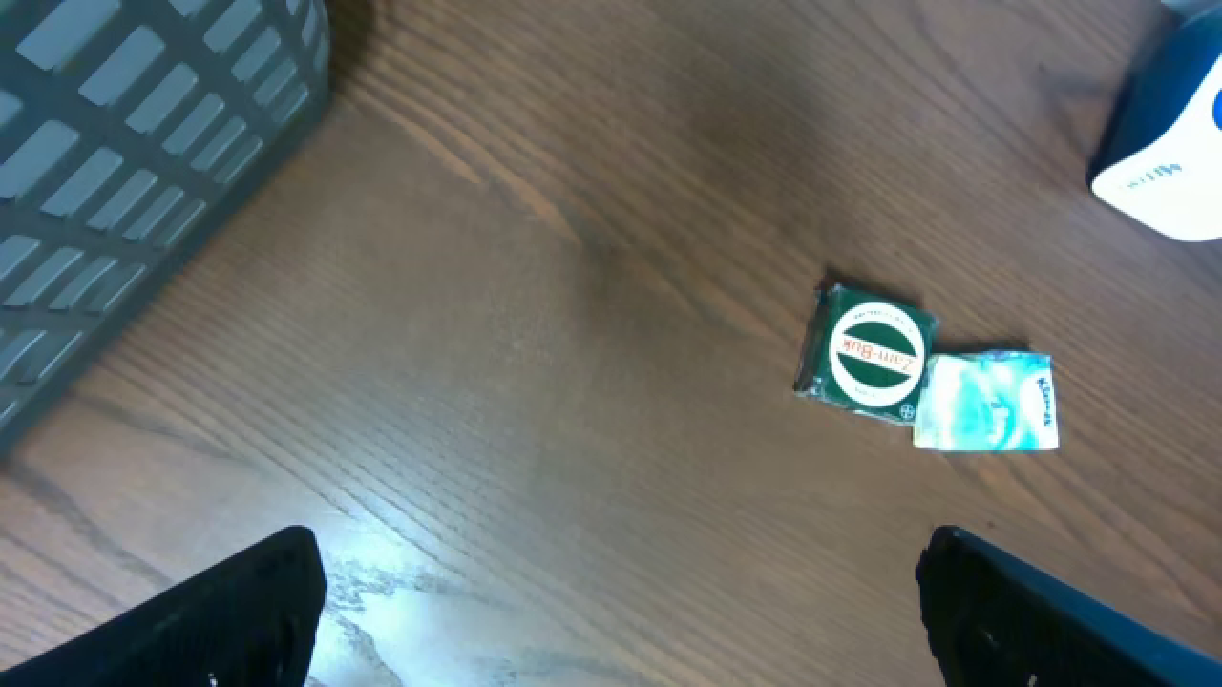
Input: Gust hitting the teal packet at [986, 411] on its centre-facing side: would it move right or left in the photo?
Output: right
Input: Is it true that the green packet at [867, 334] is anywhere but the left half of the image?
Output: yes
